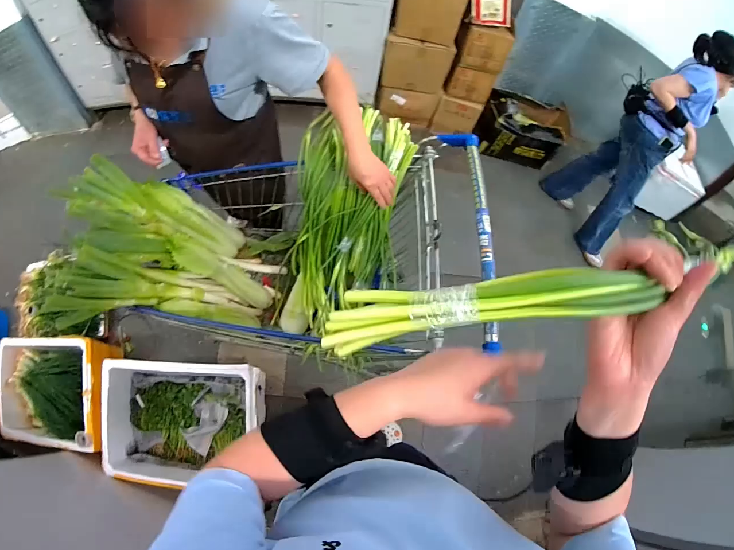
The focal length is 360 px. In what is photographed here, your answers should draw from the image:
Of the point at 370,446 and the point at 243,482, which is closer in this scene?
the point at 243,482

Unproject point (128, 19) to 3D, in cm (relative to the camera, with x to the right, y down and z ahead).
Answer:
(-36.2, -42.4, 35.9)

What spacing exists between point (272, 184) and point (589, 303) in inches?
32.71

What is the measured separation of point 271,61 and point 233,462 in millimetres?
651

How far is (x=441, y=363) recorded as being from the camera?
35.5 cm

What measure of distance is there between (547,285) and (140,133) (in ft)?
2.584

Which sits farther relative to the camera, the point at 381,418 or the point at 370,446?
the point at 370,446

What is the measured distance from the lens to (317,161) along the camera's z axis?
31.03 inches

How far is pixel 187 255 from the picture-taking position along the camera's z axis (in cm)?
79.6

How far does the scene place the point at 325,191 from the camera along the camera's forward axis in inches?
31.93

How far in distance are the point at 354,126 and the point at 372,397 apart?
54.9 cm

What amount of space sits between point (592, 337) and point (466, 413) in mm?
152

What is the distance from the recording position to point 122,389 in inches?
41.54

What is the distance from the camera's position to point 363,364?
2.709 feet

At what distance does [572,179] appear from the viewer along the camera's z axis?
6.447ft

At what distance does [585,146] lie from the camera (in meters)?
2.231

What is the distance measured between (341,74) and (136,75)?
439mm

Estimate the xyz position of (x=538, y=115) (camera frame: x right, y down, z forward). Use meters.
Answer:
(1.228, -1.099, 2.085)

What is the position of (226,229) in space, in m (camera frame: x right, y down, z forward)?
(-0.405, -0.134, 0.971)

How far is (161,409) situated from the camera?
3.853ft
